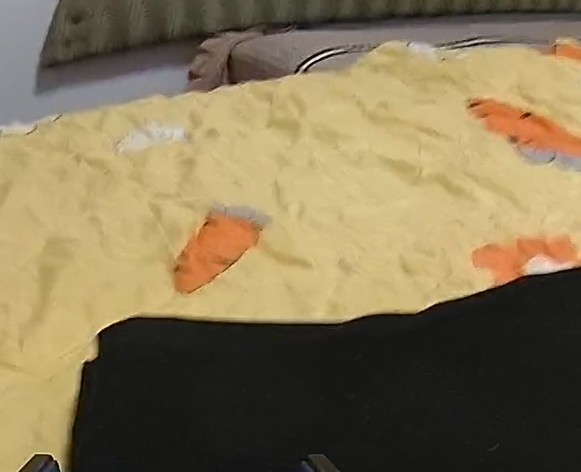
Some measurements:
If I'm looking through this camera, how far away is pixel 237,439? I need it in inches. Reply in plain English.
The distance between the lens and pixel 237,439 is 8.4 inches.
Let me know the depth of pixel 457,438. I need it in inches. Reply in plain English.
The picture puts pixel 457,438 at a depth of 9.2 inches.
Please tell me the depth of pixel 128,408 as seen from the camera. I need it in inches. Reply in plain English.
Relative to the camera, pixel 128,408 sits at a depth of 8.7 inches.
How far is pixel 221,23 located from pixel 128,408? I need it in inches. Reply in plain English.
The segment joining pixel 221,23 and pixel 128,408 has a length of 47.8 inches.
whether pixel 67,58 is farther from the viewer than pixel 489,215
Yep.
